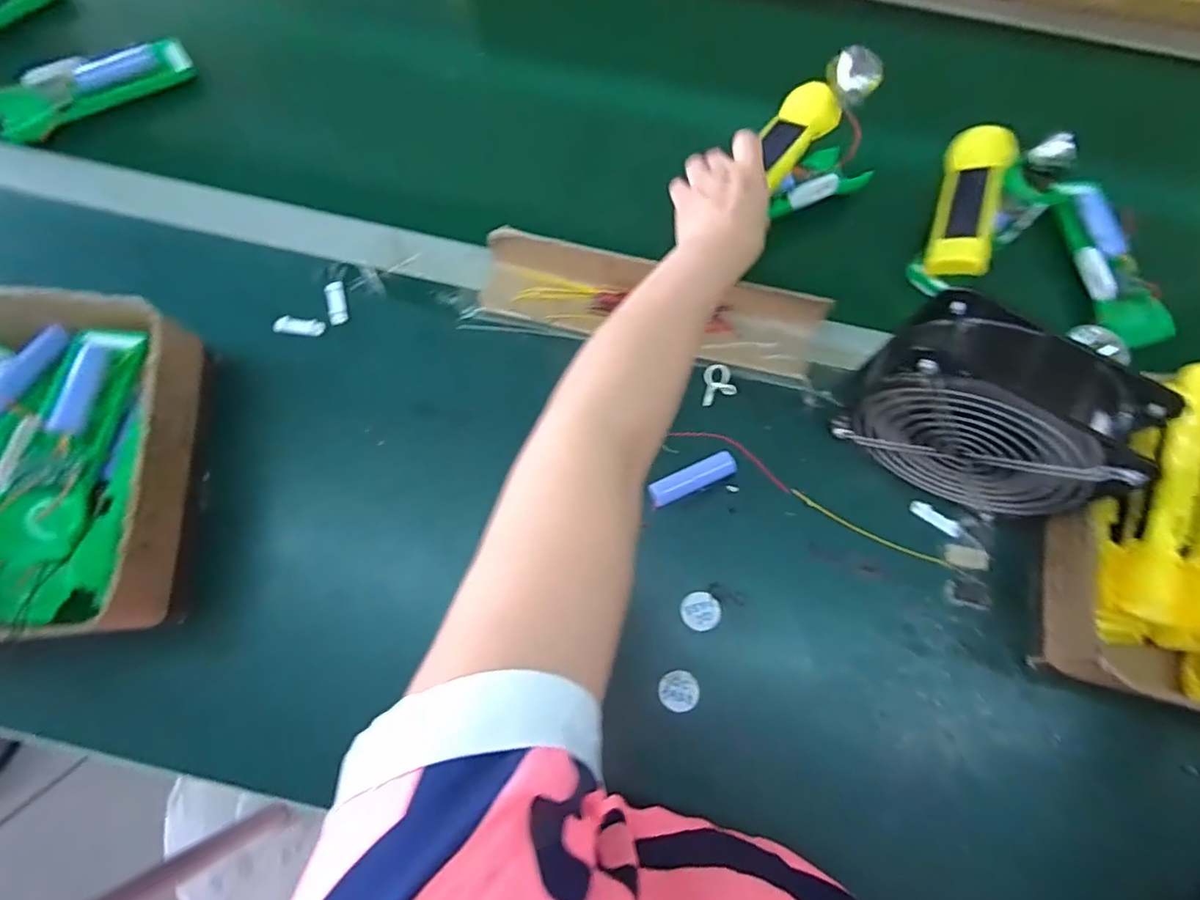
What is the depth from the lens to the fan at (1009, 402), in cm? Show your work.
Edge pixels: (876, 353), (1146, 486)
Physical span across the line of sight ≈ 20.3 cm
Apparent span = √((1146 − 876)² + (486 − 353)²) = 301 px
Focal length ≈ 590 px
Distance = focal length × physical span ÷ apparent span = 590 × 20.3 ÷ 301 = 39.8 cm
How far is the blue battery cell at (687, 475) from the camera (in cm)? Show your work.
Edge pixels: (649, 499), (735, 460)
Physical span across the line of sight ≈ 7.1 cm
Apparent span = √((735 − 649)² + (499 − 460)²) = 94 px
Distance = focal length × physical span ÷ apparent span = 590 × 7.1 ÷ 94 = 44.6 cm
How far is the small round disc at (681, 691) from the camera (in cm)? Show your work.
Edge pixels: (678, 669), (678, 713)
Physical span across the line of sight ≈ 3.1 cm
Apparent span = 713 − 669 = 44 px
Distance = focal length × physical span ÷ apparent span = 590 × 3.1 ÷ 44 = 41.6 cm
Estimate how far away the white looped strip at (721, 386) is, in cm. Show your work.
Edge pixels: (710, 364), (710, 406)
Physical span across the line of sight ≈ 3.3 cm
Apparent span = 406 − 364 = 42 px
Distance = focal length × physical span ÷ apparent span = 590 × 3.3 ÷ 42 = 46.4 cm
